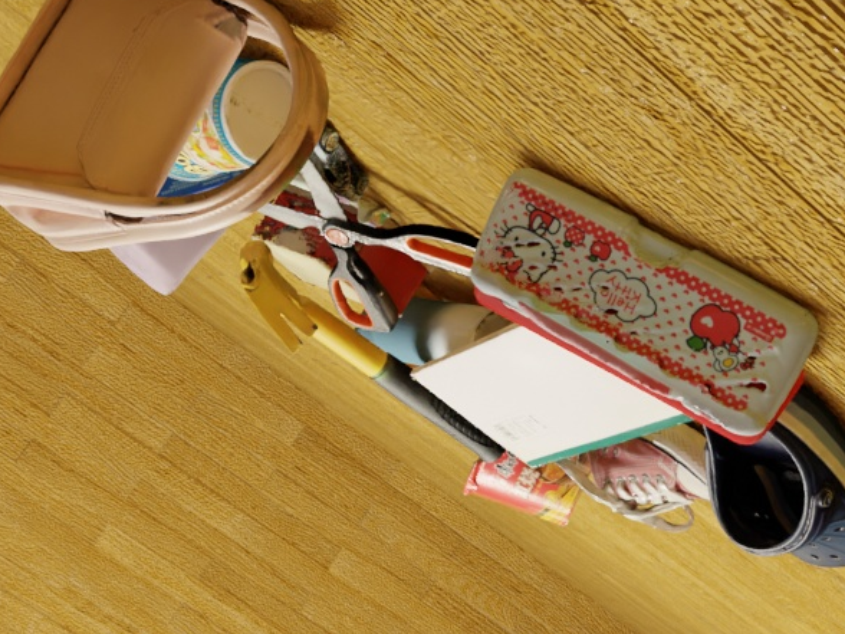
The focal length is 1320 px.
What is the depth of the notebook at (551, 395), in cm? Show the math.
Edge pixels: (413, 372), (687, 421)
Actual span across the line of sight ≈ 22.7 cm
Span in pixels = √((687 - 413)² + (421 - 372)²) = 278 px
Distance = focal length × actual span / span in pixels = 1320 × 22.7 / 278 = 107.8 cm
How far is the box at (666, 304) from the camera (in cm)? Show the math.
Edge pixels: (487, 223), (797, 389)
Actual span across the line of sight ≈ 20.5 cm
Span in pixels = √((797 - 487)² + (389 - 223)²) = 352 px
Distance = focal length × actual span / span in pixels = 1320 × 20.5 / 352 = 76.9 cm
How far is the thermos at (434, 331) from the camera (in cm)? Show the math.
Edge pixels: (358, 331), (510, 323)
Actual span across the line of sight ≈ 13.8 cm
Span in pixels = √((510 - 358)² + (331 - 323)²) = 152 px
Distance = focal length × actual span / span in pixels = 1320 × 13.8 / 152 = 119.8 cm
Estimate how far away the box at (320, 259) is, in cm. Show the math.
Edge pixels: (276, 196), (407, 308)
Actual span across the line of sight ≈ 15.4 cm
Span in pixels = √((407 - 276)² + (308 - 196)²) = 172 px
Distance = focal length × actual span / span in pixels = 1320 × 15.4 / 172 = 118.2 cm
